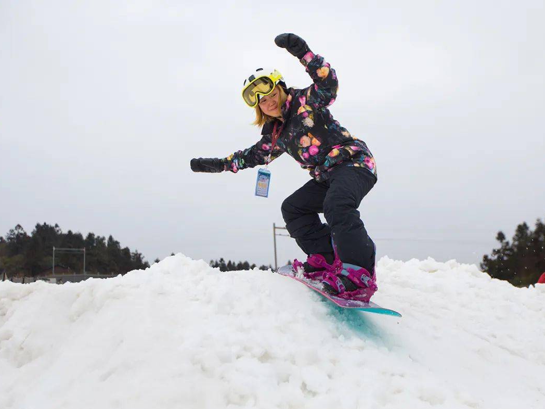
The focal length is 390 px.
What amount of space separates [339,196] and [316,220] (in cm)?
105

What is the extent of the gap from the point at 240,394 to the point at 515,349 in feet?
9.41

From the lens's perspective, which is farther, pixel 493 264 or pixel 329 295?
pixel 493 264

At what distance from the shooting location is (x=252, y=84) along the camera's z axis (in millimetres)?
3669

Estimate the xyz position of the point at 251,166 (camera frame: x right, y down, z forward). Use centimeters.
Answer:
(-23, -42, 436)

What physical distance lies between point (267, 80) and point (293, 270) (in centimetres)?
194

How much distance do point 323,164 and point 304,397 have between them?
2.14m

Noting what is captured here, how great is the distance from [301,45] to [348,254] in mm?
1716

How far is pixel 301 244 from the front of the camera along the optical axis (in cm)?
426

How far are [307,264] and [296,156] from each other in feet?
3.72

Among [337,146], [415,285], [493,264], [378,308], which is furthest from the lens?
[493,264]

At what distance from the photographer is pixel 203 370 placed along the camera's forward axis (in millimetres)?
2176

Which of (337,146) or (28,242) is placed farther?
(28,242)

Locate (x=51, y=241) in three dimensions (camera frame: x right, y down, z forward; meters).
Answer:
(-19.06, 3.20, 34.14)

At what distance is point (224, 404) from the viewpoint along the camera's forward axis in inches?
78.1

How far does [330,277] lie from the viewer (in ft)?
10.9

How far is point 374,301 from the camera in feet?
12.7

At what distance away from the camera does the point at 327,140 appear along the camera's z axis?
3.58m

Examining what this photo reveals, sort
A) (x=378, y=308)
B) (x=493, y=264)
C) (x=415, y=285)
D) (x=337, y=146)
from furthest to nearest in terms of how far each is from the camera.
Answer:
1. (x=493, y=264)
2. (x=415, y=285)
3. (x=337, y=146)
4. (x=378, y=308)

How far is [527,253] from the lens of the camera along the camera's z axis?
29.1m

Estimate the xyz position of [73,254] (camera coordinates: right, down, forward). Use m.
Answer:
(-16.08, 4.05, 32.03)

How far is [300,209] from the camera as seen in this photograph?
13.6 feet

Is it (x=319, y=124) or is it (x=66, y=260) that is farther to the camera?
(x=66, y=260)
